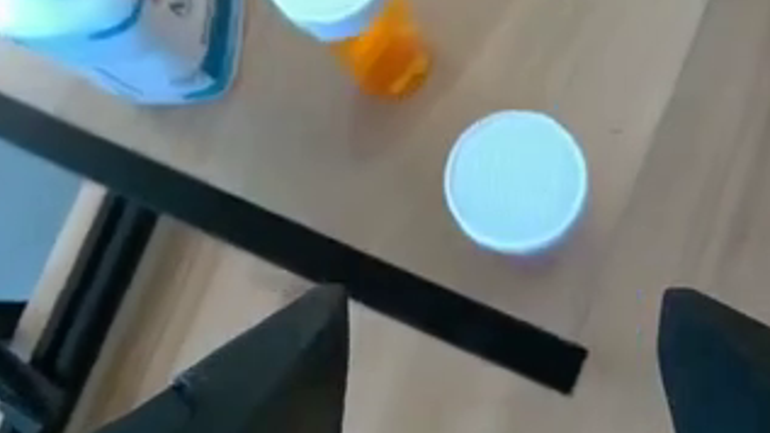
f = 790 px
Query: Would you need to add to the round white cap at (516, 181)'s x-coordinate to reach the centre's x?
Result: no
Query: If you cut the picture in two and binned the half without the round white cap at (516, 181), which half, right or left, did you bin?
Result: left
